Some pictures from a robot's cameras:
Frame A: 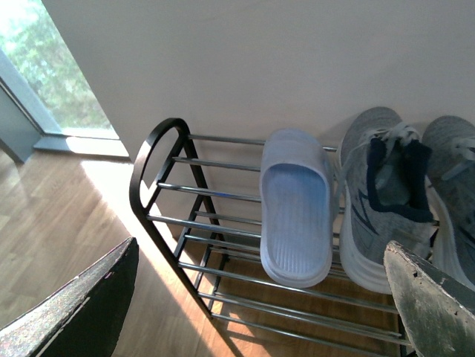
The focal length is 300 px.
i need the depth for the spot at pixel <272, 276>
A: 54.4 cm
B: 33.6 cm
B
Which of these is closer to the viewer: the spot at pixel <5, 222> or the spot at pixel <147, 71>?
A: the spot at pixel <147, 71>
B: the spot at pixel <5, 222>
A
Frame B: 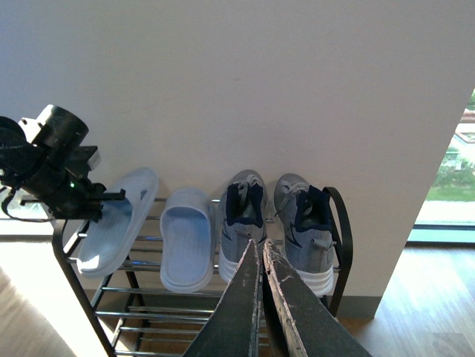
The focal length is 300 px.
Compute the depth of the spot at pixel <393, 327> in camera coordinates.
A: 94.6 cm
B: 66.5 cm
A
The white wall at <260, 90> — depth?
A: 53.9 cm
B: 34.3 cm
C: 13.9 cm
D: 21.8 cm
A
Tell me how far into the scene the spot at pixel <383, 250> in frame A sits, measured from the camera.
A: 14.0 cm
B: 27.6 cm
B
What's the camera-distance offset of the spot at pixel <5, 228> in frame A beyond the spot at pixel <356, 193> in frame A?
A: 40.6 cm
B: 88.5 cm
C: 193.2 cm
B
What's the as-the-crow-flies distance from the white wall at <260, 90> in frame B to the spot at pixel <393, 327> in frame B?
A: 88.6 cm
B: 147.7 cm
A
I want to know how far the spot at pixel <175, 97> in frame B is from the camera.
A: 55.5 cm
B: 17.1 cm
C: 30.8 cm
A
